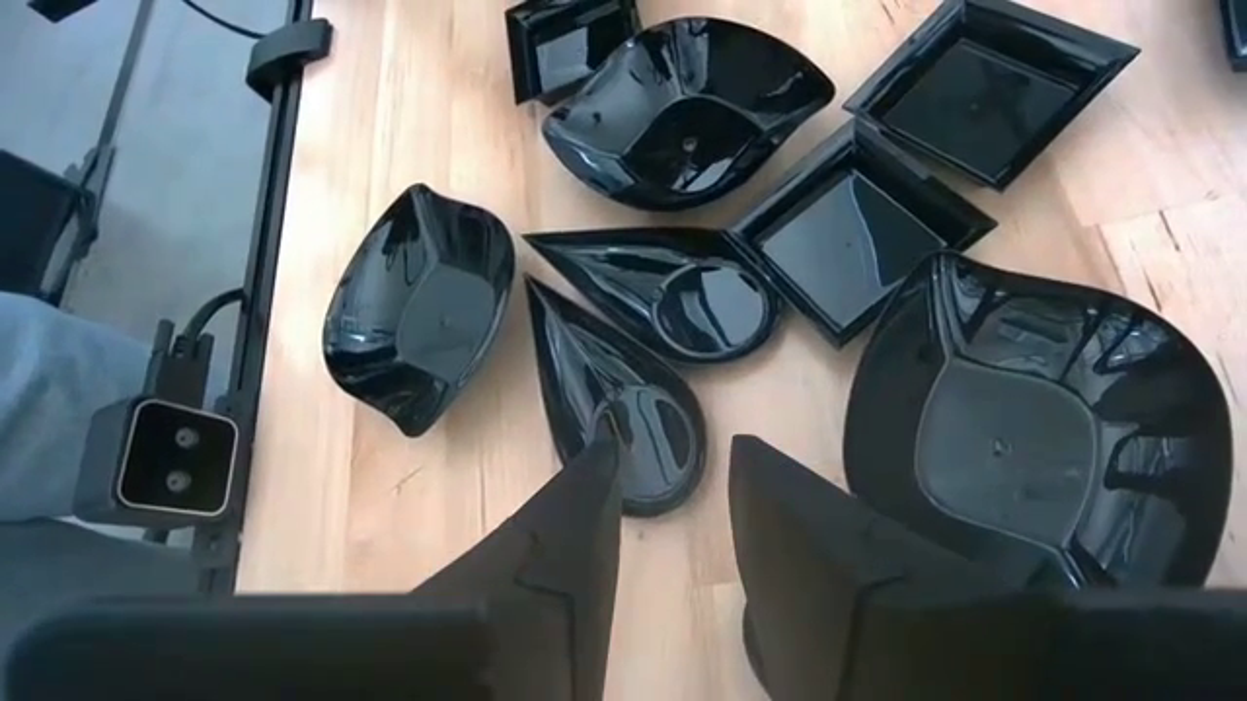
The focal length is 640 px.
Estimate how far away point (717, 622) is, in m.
0.194
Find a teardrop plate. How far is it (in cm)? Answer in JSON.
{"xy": [622, 398], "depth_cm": 21.7}
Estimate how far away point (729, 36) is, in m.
0.239
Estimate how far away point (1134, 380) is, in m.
0.160
